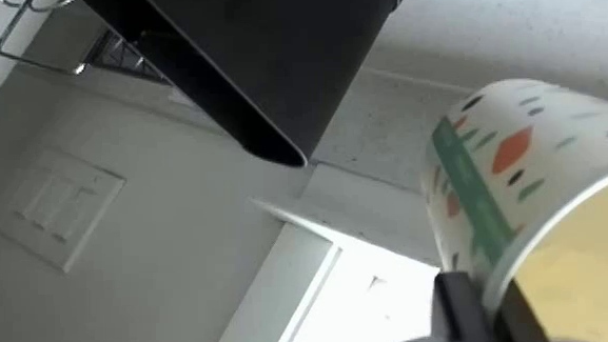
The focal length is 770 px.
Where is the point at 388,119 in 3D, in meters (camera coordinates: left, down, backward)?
(-0.074, -0.045, -0.683)

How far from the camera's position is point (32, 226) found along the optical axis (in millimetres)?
870

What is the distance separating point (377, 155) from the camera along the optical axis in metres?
0.667

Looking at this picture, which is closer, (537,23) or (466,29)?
(537,23)

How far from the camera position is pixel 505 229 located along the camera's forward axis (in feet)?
0.500

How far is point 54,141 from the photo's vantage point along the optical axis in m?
0.927

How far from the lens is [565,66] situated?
1.817 feet

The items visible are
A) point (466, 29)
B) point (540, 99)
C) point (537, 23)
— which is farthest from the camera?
point (466, 29)

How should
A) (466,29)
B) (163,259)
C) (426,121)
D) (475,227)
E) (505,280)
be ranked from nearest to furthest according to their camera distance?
(505,280)
(475,227)
(466,29)
(426,121)
(163,259)

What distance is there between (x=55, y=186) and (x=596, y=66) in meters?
0.602

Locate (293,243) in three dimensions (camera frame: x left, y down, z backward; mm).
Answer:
(9, 62, -651)

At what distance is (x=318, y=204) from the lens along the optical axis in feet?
2.195

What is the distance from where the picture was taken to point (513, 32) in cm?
55.1

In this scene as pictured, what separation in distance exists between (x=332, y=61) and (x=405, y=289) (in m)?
0.315

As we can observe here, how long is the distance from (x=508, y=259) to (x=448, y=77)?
526 mm

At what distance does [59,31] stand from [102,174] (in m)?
0.231

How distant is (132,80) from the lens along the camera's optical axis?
2.972 feet

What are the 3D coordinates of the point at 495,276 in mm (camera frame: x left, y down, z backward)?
(-37, 20, -145)

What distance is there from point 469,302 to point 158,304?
60.5 cm

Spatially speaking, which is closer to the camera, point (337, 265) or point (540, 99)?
point (540, 99)

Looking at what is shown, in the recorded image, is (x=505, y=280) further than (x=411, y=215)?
No

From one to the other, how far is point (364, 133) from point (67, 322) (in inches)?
13.85

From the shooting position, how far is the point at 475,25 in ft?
1.865
